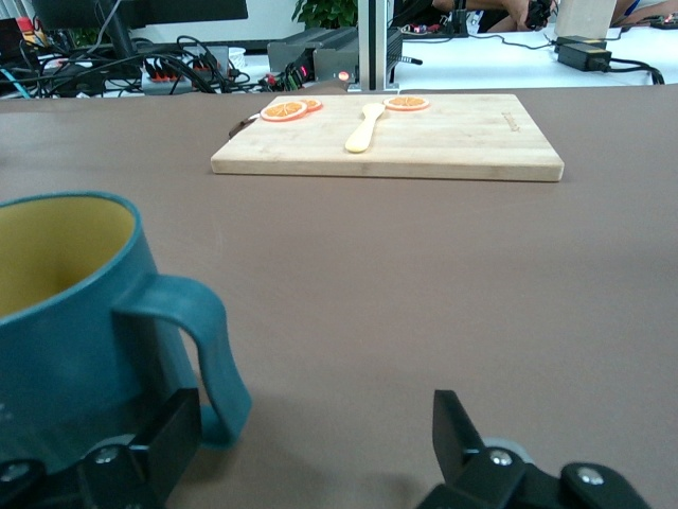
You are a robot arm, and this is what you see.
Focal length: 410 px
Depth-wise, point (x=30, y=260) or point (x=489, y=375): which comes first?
point (x=30, y=260)
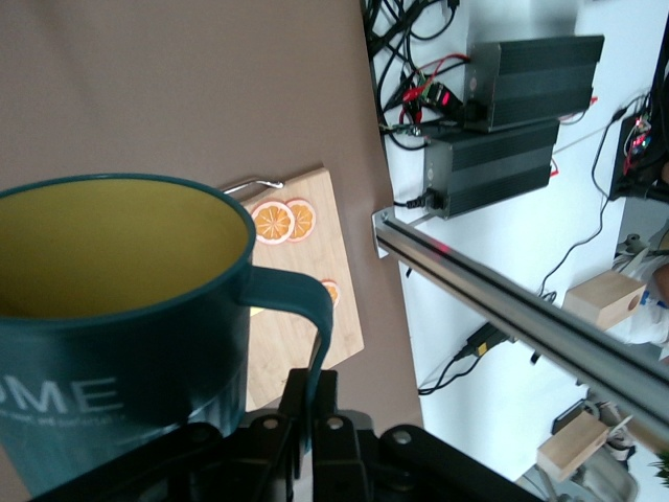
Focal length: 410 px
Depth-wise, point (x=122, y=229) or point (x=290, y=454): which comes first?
point (x=290, y=454)
